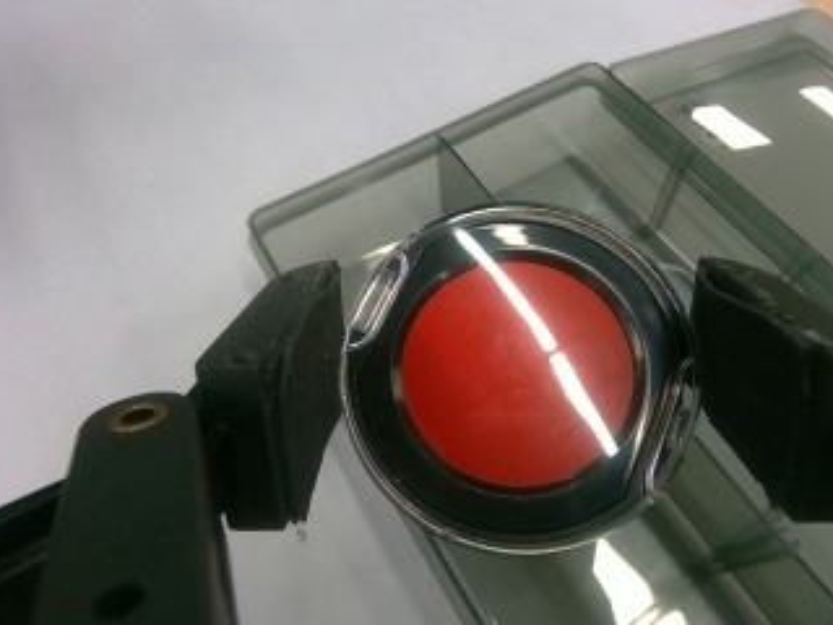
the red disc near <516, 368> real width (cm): 3.5
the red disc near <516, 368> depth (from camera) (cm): 8.6
